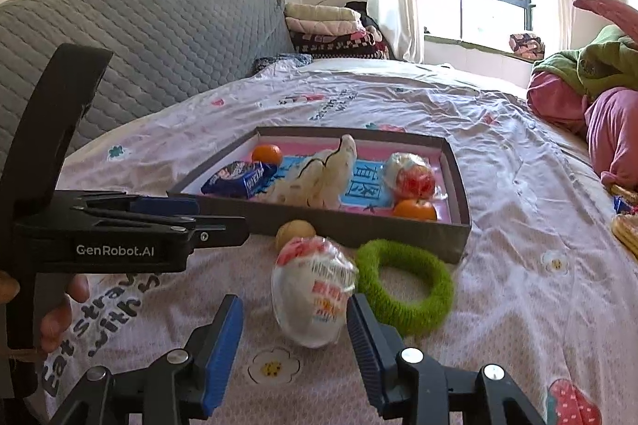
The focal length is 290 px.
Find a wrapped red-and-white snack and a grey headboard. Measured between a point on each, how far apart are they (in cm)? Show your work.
Wrapped red-and-white snack: at (314, 291), depth ≈ 14.5 cm
Grey headboard: at (160, 42), depth ≈ 77.9 cm
Gap across the image ≈ 85.8 cm
Depth gap = 77.9 − 14.5 = 63.4 cm
Straight-line distance = √(gap across the image² + depth gap²) = √(85.8² + 63.4²) = 106.7 cm
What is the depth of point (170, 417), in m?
0.052
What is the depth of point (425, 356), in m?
0.073
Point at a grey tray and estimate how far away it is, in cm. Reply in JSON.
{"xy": [365, 228], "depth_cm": 22.5}
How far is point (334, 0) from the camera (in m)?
2.078
